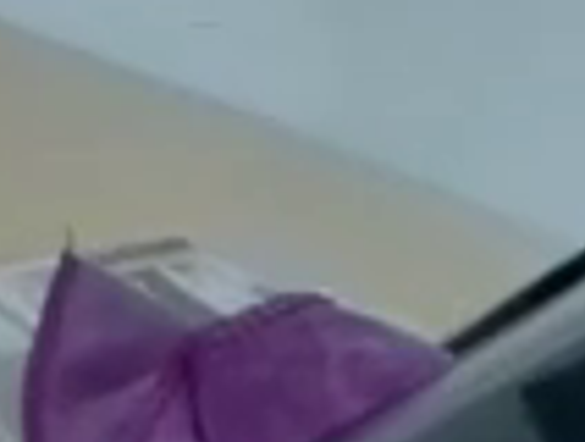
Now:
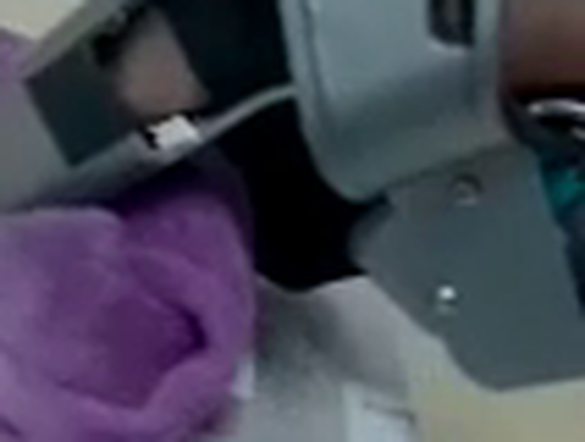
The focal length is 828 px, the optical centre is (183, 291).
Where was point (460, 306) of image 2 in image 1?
moved
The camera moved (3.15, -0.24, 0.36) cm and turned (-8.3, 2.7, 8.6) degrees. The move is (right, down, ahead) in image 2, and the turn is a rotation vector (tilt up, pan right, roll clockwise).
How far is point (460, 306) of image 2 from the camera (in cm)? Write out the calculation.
Match in image 1: it moved, so can't triangulate
Depth ≈ 15.3 cm
